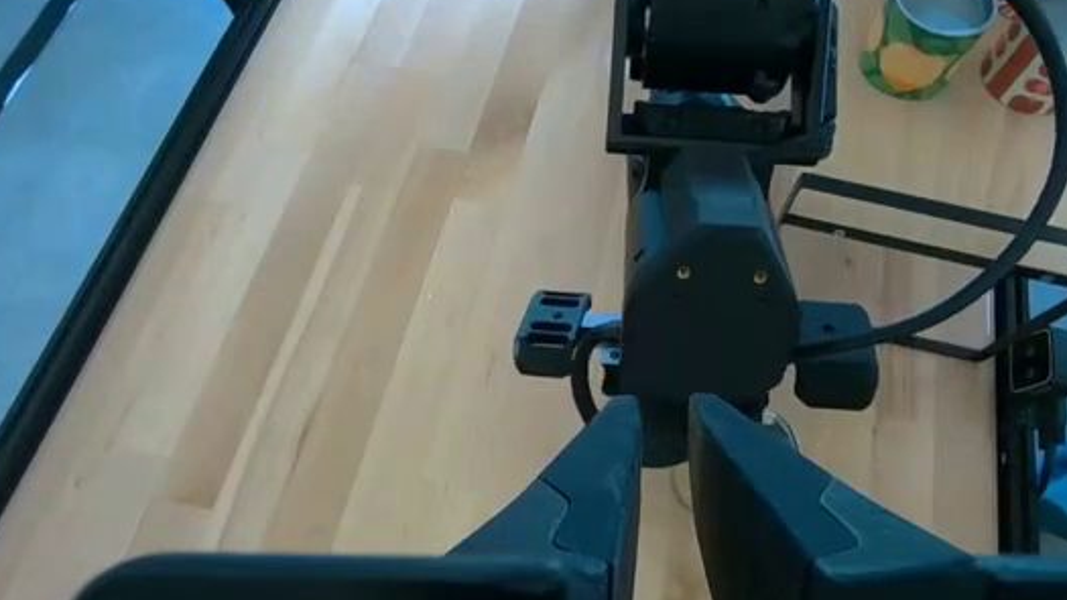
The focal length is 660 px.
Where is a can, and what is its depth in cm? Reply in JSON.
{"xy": [942, 9], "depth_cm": 41.1}
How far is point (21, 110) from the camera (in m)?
1.646
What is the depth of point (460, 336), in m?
0.533
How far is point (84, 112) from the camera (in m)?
1.646
